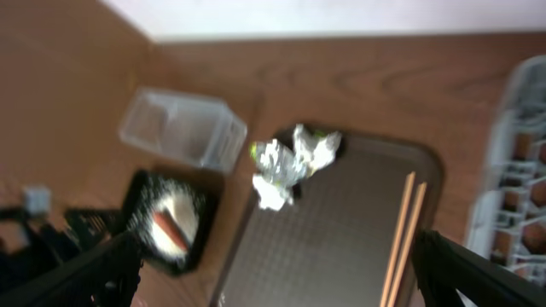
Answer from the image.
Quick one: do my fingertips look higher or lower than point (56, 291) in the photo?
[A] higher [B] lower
[A]
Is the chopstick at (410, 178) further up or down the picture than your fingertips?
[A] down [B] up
[B]
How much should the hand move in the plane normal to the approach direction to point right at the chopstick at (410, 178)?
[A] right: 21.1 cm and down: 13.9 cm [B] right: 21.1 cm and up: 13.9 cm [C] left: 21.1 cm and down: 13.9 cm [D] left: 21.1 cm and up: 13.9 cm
[A]
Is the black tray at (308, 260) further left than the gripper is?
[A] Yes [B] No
[B]
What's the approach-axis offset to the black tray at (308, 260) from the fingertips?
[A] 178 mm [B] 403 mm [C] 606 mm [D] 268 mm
[D]
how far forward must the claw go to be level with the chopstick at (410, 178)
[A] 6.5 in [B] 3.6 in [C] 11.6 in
[C]
